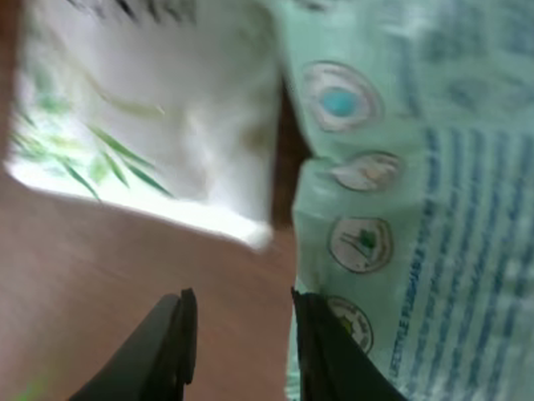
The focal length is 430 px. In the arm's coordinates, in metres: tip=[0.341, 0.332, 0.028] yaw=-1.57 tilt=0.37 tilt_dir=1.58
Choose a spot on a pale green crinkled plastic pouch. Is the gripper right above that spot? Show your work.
Pale green crinkled plastic pouch: at (476, 75)
Going straight down, the gripper lands at: (279, 234)
Offset right in the image ≈ 0.040 m
Offset up in the image ≈ 0.051 m
Image right, in the arm's axes = (cos(yaw), sin(yaw)) = (cos(-1.57), sin(-1.57)) = (0.001, -1.000)
Image up, in the arm's axes = (-sin(yaw), cos(yaw)) = (1.000, 0.001)
Move = offset right · image right + offset up · image up = 0.040 · (0.001, -1.000) + 0.051 · (1.000, 0.001) = (0.051, -0.040) m
Goal = tip + move = (0.341, 0.332) + (0.051, -0.040) = (0.392, 0.292) m
Distance to move = √(0.051² + (-0.040)²) = 0.065 m
Lined up (within 0.02 m)? 0.065 ≥ 0.02, so no
